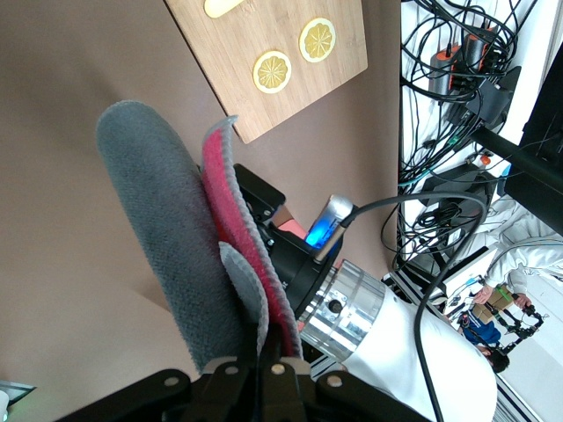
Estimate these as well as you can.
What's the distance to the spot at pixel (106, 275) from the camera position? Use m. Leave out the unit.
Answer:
0.588
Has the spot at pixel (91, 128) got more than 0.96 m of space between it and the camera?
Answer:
no
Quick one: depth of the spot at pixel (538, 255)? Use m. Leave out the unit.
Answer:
1.548
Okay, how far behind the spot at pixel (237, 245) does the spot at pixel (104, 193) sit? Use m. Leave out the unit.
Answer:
0.320
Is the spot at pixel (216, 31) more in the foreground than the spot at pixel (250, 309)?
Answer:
no
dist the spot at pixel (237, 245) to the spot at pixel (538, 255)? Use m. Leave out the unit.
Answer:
1.832
